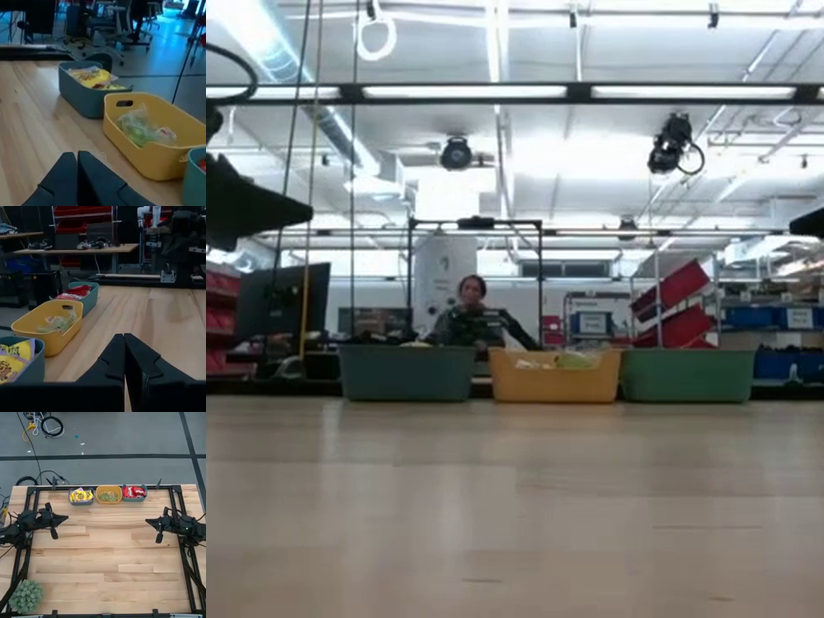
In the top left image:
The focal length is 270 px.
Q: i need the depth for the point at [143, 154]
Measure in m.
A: 0.344
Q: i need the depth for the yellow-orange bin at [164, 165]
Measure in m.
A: 0.335
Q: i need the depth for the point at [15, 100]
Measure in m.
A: 0.487
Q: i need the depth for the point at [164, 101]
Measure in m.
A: 0.454
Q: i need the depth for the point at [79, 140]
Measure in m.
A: 0.406
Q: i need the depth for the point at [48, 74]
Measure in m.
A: 0.659
